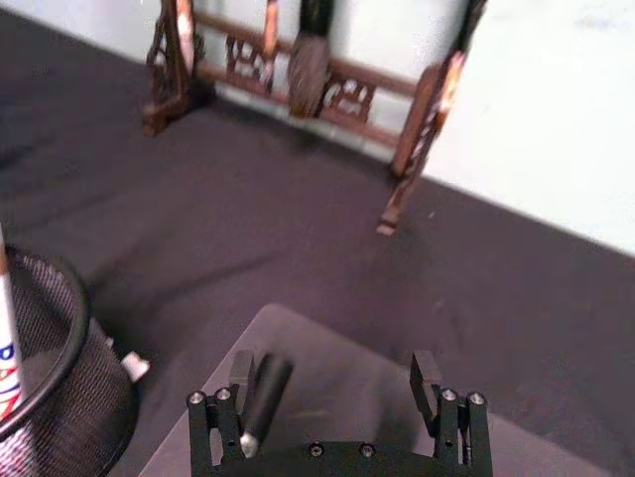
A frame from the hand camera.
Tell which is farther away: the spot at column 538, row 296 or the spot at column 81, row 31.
spot at column 81, row 31
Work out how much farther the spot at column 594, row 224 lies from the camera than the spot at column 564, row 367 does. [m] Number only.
0.079
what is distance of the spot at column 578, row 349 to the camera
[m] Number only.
0.270
